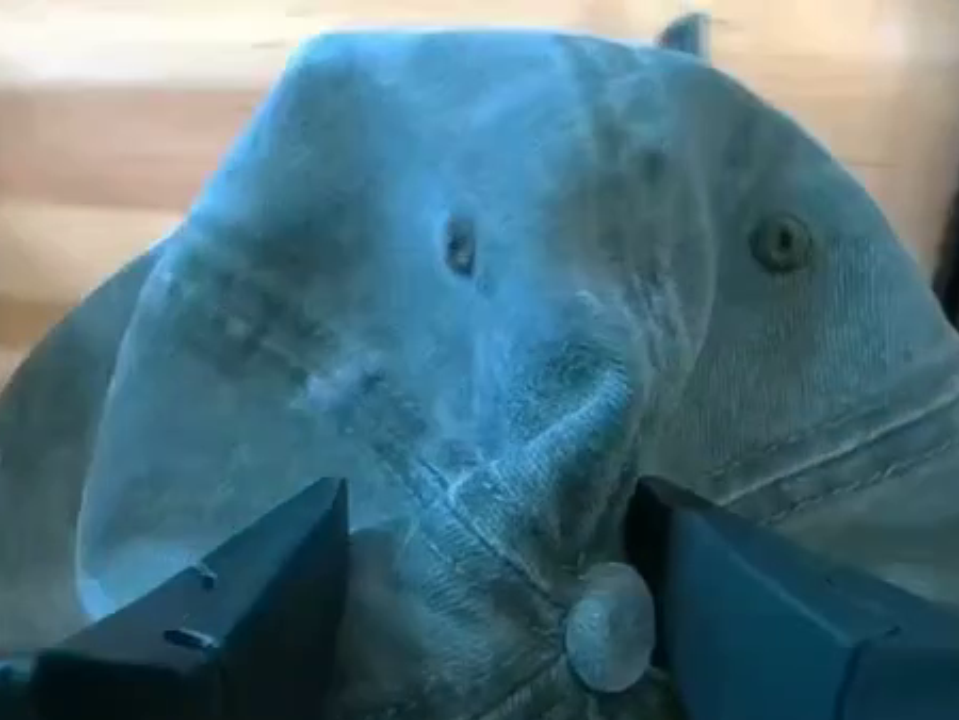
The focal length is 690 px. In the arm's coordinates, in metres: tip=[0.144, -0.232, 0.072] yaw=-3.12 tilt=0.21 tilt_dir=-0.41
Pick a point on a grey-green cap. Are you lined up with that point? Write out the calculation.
Grey-green cap: at (550, 363)
Going straight down, the gripper lands at: (501, 501)
Error right in the picture ≈ 0.007 m
Error up in the picture ≈ 0.025 m
Picture right, in the arm's axes = (cos(yaw), sin(yaw)) = (cos(-3.12), sin(-3.12)) = (-1.000, -0.022)
Picture up, in the arm's axes = (-sin(yaw), cos(yaw)) = (0.022, -1.000)
Move = error right × picture right + error up × picture up = 0.007 × (-1.000, -0.022) + 0.025 × (0.022, -1.000) = (-0.006, -0.025) m
Goal = tip + move = (0.144, -0.232) + (-0.006, -0.025) = (0.138, -0.257) m
Distance to move = √((-0.006)² + (-0.025)²) = 0.026 m
Lined up (within 0.02 m)? 0.026 ≥ 0.02, so no
